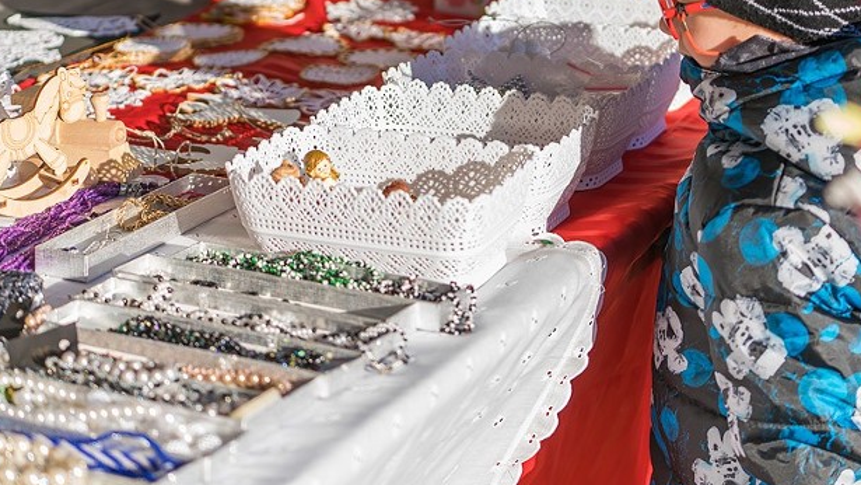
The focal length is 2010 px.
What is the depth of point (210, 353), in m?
1.349
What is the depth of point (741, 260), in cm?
143.3
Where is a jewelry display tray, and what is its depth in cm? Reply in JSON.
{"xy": [296, 288], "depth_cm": 146.1}
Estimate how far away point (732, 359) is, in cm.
145.6
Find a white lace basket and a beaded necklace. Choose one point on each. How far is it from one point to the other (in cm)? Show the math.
White lace basket: at (399, 217), depth ≈ 147.2 cm
Beaded necklace: at (352, 279), depth ≈ 147.6 cm
Gap across the image ≈ 5.8 cm
Depth gap = 147.6 − 147.2 = 0.4 cm
Straight-line distance = √(gap across the image² + depth gap²) = √(5.8² + 0.4²) = 5.8 cm
